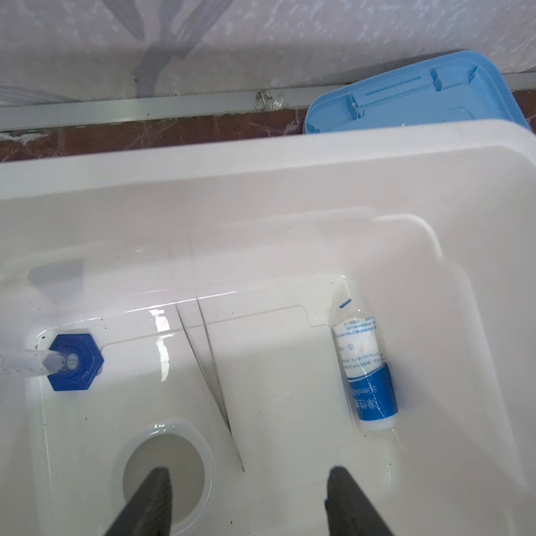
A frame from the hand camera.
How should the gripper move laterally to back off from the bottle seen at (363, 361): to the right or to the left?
left
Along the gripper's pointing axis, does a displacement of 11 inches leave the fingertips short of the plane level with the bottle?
No.
